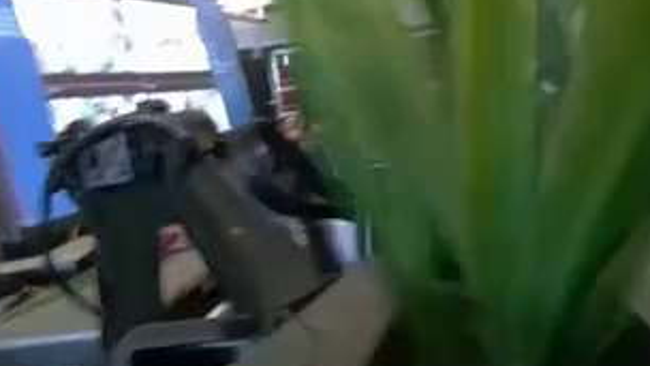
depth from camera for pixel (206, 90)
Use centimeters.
About 138.8 centimeters
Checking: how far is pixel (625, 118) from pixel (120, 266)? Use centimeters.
About 50.7 centimeters
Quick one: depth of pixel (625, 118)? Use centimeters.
About 6.6 centimeters
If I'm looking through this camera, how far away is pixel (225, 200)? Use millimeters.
About 420 millimeters
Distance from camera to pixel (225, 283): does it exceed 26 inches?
No
